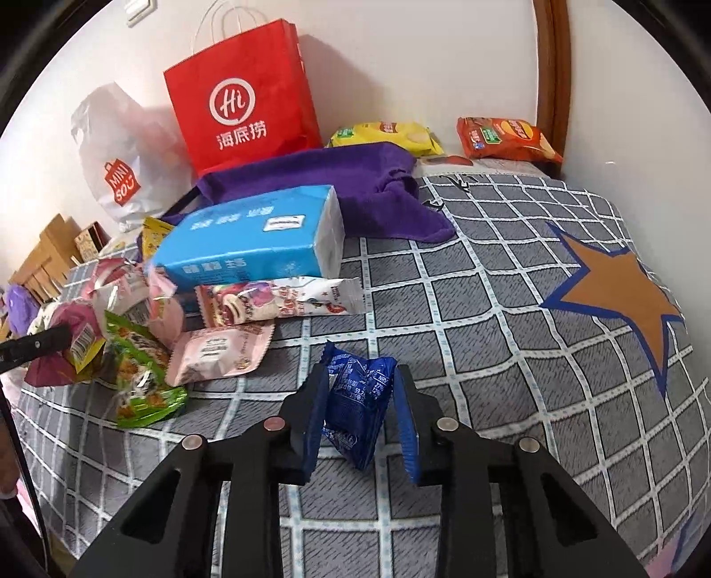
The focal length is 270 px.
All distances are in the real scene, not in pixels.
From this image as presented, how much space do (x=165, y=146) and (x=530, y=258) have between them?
1.942 ft

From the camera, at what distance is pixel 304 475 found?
2.49 inches

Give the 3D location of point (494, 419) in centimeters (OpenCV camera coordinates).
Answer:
(6.7, 5.8, 11.6)

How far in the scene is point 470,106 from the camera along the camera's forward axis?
1.327ft

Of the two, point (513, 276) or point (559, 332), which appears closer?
point (559, 332)

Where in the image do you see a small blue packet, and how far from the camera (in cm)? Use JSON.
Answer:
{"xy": [360, 409], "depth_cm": 10.8}

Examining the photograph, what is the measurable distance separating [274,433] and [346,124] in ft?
1.753

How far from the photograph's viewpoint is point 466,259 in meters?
0.201

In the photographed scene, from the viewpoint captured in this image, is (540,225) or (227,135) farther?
(227,135)

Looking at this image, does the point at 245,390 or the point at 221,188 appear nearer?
the point at 245,390

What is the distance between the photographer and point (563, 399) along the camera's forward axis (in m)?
0.112

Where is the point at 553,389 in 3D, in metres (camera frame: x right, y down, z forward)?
(0.106, 0.048, 0.118)

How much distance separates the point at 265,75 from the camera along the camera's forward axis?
0.940 feet

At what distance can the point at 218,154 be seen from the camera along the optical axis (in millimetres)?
381

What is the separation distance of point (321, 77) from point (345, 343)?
487 mm

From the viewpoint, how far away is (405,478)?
10.6 centimetres

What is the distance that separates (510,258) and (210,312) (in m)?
0.238

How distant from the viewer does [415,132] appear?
15.36 inches
